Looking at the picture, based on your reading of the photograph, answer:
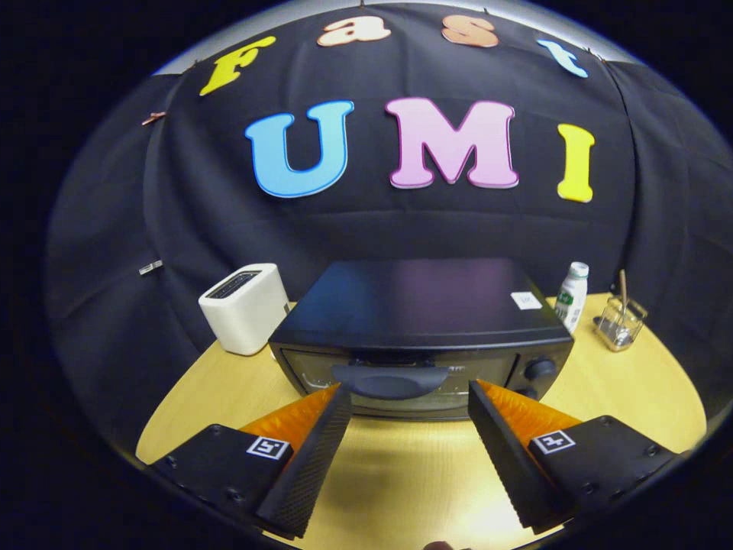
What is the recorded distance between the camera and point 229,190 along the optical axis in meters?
0.691

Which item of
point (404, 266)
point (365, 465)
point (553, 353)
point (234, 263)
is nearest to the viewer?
point (553, 353)

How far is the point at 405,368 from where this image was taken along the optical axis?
0.701 ft

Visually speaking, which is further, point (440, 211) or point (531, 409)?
point (440, 211)

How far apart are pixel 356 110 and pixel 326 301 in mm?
637

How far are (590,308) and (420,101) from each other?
815 mm

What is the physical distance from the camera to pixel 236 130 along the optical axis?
0.611 m

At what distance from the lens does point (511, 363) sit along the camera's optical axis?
0.204 m

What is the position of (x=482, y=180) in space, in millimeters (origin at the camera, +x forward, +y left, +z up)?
(626, -326, 323)

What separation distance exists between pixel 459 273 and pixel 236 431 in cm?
33.9

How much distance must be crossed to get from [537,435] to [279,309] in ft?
1.909

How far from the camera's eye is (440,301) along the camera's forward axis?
282 mm

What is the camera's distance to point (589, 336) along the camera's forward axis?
14.18 inches

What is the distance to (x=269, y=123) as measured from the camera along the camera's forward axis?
60.1cm

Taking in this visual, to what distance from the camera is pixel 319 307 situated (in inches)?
11.86

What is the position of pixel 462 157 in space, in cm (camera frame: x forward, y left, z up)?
(60.5, -25.6, 39.1)

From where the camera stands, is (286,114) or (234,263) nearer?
(286,114)

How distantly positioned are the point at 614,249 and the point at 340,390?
3.777 ft

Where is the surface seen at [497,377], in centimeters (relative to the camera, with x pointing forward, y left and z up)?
(21.6, -13.4, -12.5)

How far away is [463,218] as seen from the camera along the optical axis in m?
0.680

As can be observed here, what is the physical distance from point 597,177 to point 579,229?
0.259 m

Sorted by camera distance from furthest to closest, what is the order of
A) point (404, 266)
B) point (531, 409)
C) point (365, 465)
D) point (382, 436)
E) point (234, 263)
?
point (234, 263) > point (404, 266) > point (382, 436) > point (365, 465) > point (531, 409)

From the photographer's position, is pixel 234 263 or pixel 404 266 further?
pixel 234 263
